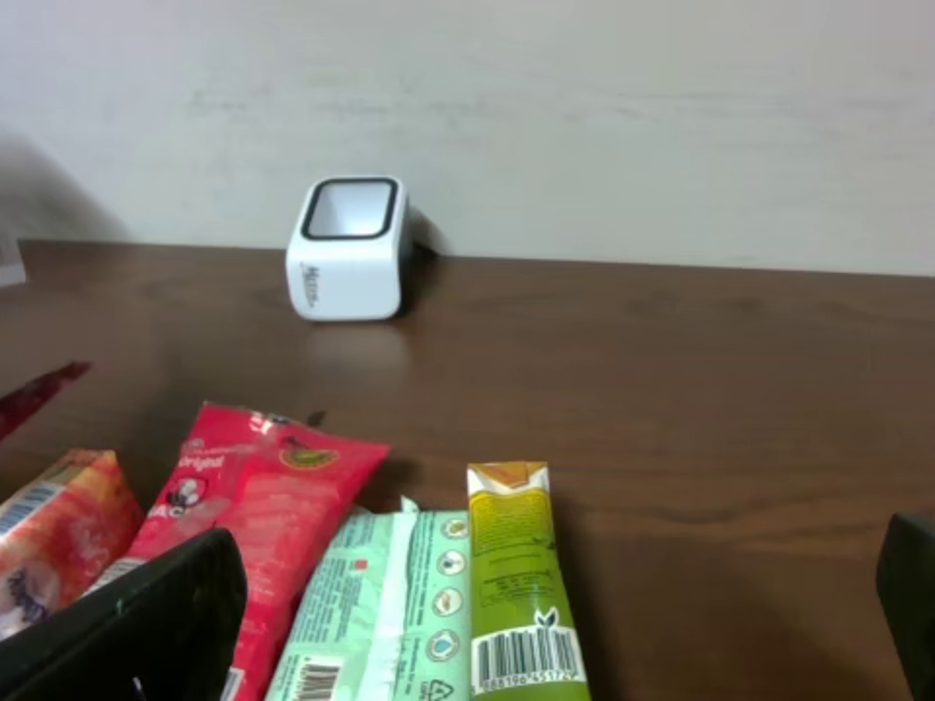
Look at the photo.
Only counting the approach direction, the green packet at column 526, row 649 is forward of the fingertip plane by 2.8 inches.
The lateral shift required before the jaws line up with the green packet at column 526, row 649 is 0.3 inches left.
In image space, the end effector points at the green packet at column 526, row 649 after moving down.
